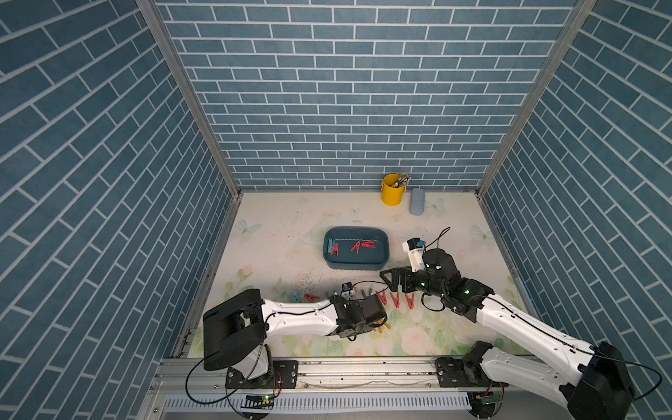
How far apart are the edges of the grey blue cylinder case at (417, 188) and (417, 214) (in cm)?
14.7
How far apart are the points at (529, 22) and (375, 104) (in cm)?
49.7
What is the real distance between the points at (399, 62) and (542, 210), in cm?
69.6
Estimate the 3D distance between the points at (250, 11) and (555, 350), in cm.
107.1
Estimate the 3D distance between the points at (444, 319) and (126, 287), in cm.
92.3
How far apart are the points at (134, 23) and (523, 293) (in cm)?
148.4
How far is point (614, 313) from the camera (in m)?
0.646
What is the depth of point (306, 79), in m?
0.872
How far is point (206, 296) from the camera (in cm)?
91.6
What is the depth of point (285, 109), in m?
0.954
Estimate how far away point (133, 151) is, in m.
0.673
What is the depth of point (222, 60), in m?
0.823
